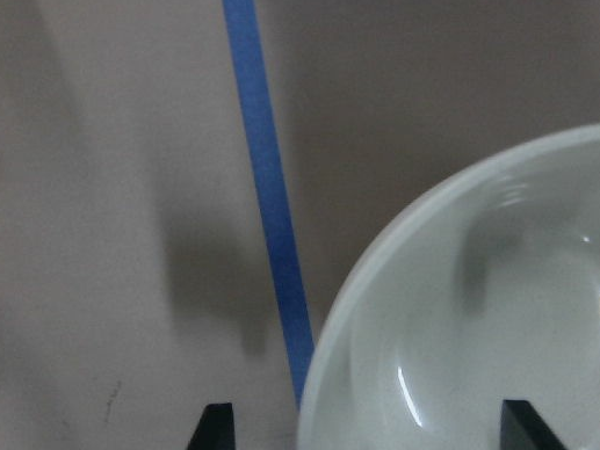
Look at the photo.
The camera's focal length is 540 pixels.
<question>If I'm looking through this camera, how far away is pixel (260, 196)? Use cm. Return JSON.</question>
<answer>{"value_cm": 18.2}</answer>
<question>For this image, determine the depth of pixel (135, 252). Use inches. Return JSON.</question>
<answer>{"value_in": 7.3}</answer>
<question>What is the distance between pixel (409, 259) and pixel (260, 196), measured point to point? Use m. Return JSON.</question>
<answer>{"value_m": 0.056}</answer>
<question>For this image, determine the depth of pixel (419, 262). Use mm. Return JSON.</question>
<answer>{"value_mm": 188}</answer>
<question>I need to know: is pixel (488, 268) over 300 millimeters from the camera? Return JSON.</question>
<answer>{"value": false}</answer>
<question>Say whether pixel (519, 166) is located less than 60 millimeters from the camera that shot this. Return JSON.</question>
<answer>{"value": false}</answer>
